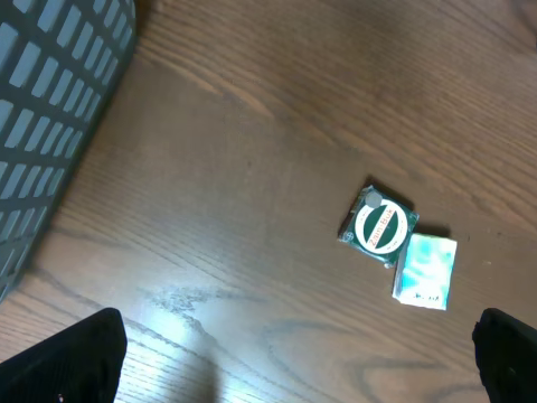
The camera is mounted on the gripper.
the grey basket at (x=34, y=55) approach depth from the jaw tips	15.8 cm.
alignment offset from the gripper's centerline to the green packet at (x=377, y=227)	8.3 cm right / 11.7 cm down.
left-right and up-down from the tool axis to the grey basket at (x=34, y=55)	15.6 cm left / 5.7 cm up.
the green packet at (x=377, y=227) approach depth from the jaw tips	25.7 cm.
